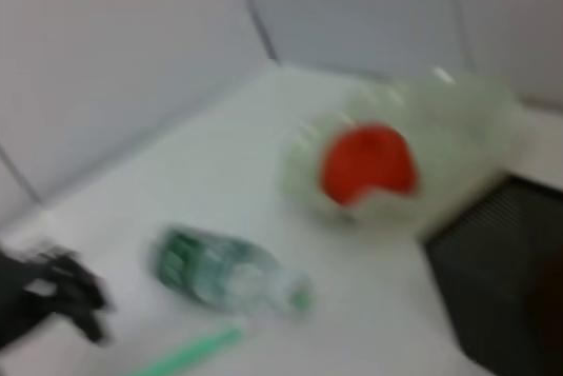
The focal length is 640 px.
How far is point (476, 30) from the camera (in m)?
0.63
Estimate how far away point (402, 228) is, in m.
0.54
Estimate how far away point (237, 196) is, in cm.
68.5
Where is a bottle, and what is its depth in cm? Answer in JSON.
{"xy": [232, 274], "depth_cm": 50.2}
